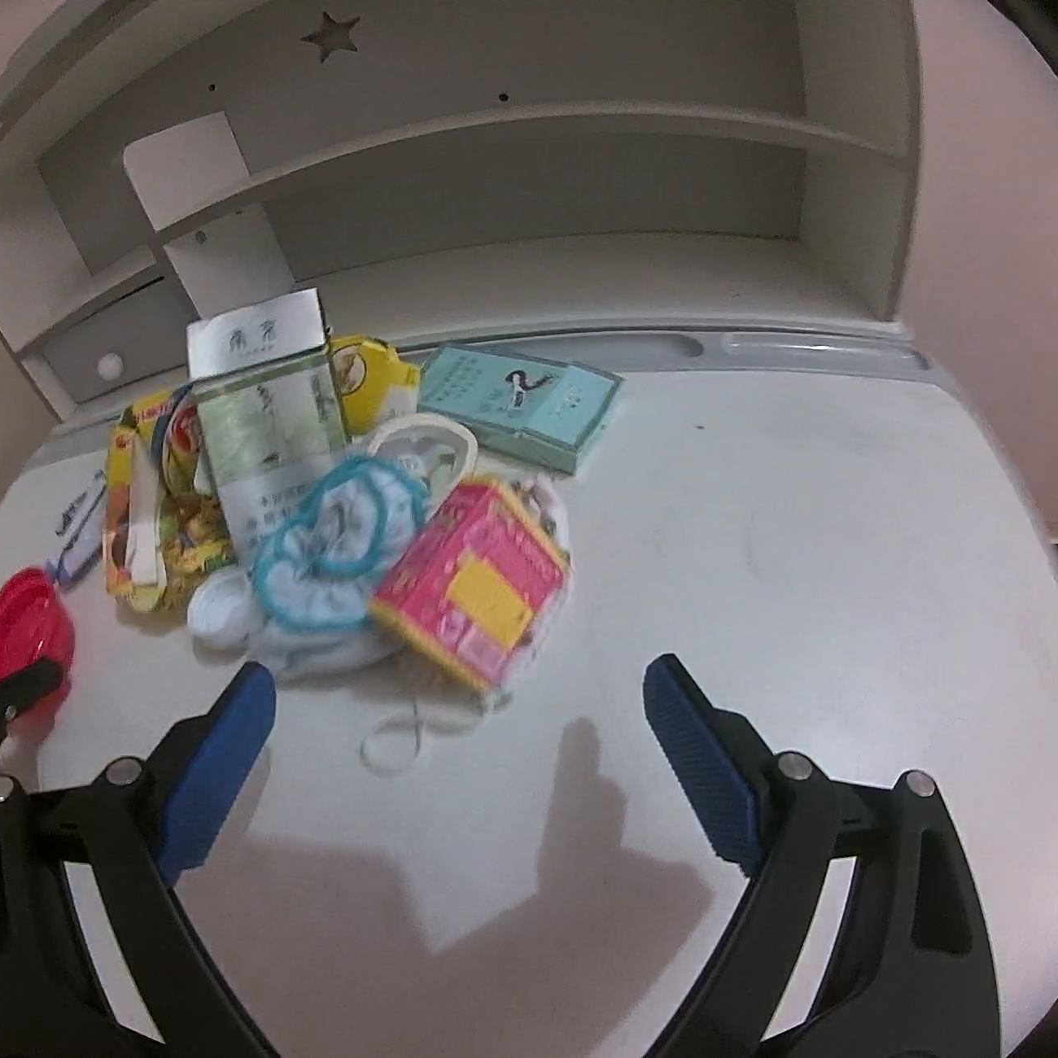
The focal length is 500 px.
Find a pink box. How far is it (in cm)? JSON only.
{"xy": [476, 579], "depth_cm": 13.8}
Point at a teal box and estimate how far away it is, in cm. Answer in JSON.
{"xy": [525, 400], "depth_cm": 21.6}
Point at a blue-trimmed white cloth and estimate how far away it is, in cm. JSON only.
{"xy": [330, 554], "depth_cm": 15.2}
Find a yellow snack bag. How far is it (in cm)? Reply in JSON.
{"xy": [134, 489], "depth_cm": 19.2}
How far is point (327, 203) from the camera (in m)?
0.36
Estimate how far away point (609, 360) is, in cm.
24.4
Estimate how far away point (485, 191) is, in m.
0.34
